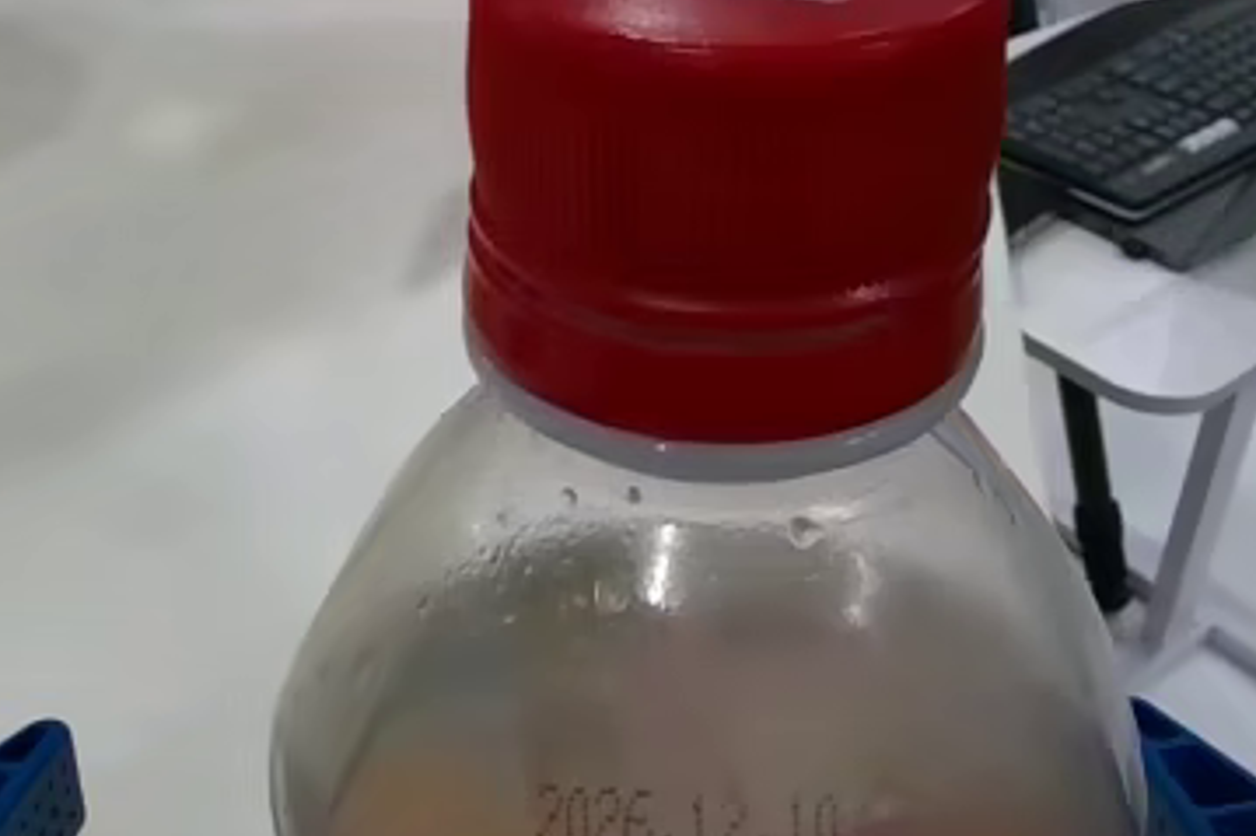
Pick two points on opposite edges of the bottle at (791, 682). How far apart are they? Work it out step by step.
Physical size ≈ 6.1 cm
Edge pixels: (288, 682), (1114, 682)
Apparent size = 1114 − 288 = 826 px
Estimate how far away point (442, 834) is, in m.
0.09
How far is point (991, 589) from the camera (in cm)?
8.8
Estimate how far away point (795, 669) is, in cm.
8.1
